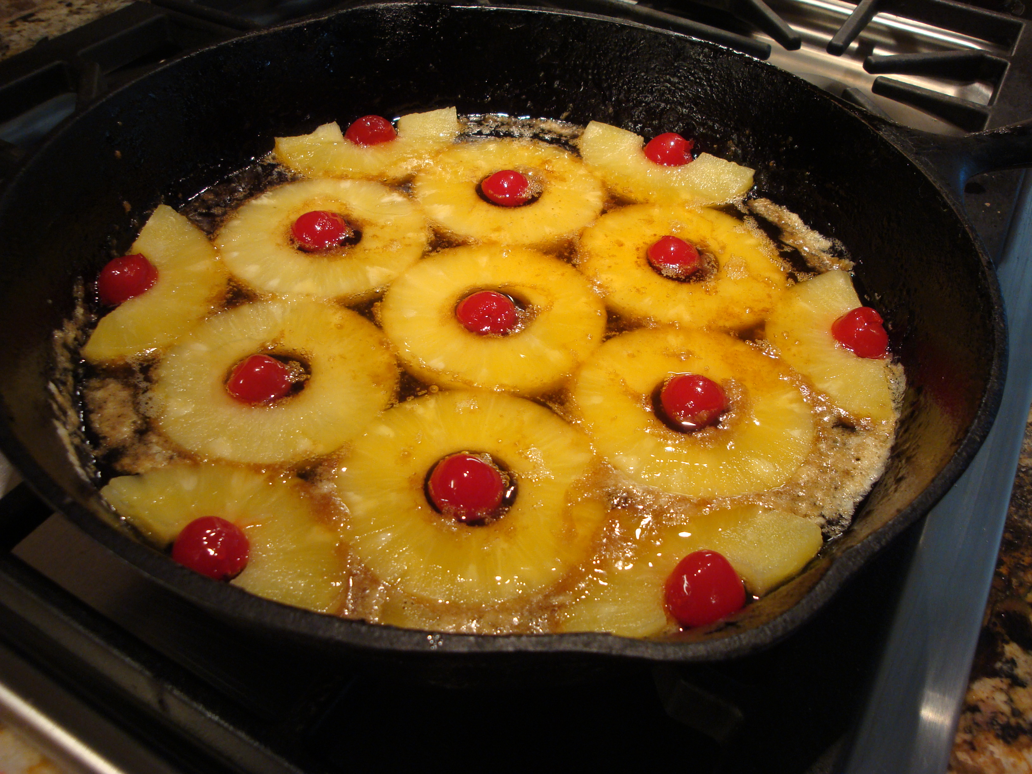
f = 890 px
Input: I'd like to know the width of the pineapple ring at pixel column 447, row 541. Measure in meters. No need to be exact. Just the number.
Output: 0.08
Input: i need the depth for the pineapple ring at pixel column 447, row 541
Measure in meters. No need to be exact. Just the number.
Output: 0.27
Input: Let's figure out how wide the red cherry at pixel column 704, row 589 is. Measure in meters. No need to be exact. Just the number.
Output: 0.02
